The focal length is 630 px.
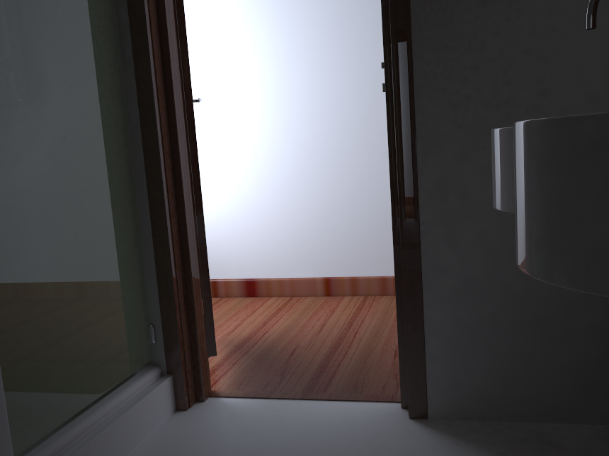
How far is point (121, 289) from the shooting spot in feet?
6.37

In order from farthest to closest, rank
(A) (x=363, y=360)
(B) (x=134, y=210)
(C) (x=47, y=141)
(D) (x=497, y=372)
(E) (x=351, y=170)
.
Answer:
(E) (x=351, y=170) > (A) (x=363, y=360) > (B) (x=134, y=210) > (D) (x=497, y=372) > (C) (x=47, y=141)

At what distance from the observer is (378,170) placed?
3.44 metres

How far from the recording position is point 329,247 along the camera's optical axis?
356cm

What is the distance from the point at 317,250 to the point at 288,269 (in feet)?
0.69

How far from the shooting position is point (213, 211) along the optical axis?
3706 millimetres

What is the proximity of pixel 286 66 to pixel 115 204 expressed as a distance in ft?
5.97

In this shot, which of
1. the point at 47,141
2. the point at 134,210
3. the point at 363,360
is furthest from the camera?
the point at 363,360

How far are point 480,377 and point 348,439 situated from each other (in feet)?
1.43

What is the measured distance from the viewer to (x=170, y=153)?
2.08 meters

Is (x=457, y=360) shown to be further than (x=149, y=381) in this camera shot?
No

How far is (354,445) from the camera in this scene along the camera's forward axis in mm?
1787

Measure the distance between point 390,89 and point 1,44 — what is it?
1044 mm

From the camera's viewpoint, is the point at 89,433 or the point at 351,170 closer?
the point at 89,433

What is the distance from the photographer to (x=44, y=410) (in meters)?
1.58

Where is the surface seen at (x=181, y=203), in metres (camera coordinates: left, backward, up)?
(0.41, -2.10, 0.08)

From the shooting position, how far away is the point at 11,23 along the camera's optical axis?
5.00 feet

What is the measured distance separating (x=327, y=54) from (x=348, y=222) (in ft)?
3.02

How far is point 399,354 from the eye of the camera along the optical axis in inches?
78.4

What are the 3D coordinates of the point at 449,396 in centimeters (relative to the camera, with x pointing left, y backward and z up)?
(-44, -189, -52)

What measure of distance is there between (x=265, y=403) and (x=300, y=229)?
1.57m

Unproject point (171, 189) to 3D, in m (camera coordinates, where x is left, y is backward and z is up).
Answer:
(0.44, -2.08, 0.13)
